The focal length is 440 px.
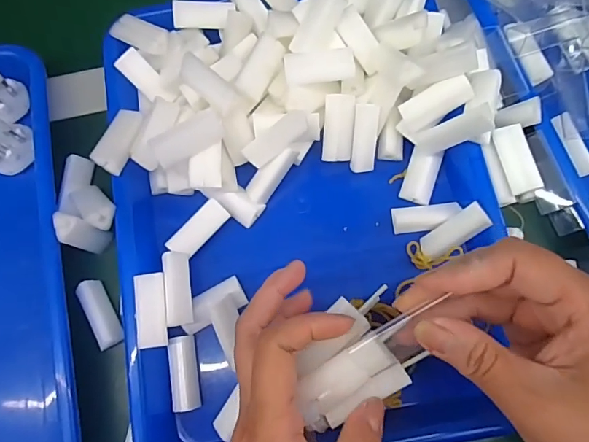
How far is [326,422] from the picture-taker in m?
0.213

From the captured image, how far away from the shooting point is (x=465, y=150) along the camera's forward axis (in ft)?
0.989

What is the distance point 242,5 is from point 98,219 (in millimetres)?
183

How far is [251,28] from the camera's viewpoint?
0.318 meters

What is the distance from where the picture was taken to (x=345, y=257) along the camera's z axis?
313 millimetres

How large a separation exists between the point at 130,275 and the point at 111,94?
13.7 centimetres

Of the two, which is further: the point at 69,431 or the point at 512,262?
the point at 69,431

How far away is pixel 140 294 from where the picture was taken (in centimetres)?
27.6

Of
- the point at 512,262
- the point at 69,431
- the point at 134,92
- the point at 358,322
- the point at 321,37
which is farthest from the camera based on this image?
the point at 134,92

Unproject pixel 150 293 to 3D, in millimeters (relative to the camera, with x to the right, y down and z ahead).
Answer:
(-91, 46, 278)

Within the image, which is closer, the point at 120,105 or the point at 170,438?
the point at 170,438

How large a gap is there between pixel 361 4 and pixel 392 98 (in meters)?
0.082

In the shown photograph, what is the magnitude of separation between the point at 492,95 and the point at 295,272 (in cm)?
17.7

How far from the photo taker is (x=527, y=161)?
0.287m

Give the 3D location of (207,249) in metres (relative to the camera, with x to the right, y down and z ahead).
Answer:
(-0.060, 0.020, 0.303)

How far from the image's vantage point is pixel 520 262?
176 millimetres

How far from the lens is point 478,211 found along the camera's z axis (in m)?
0.282

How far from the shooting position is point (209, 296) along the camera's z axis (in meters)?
0.285

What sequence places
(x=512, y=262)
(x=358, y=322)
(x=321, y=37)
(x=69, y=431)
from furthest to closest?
(x=321, y=37), (x=69, y=431), (x=358, y=322), (x=512, y=262)

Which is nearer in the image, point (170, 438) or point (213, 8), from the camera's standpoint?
point (170, 438)

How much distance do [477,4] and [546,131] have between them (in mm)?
107

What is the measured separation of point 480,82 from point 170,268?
0.236 metres

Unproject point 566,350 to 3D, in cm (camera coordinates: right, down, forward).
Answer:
(10.5, 5.0, 17.1)
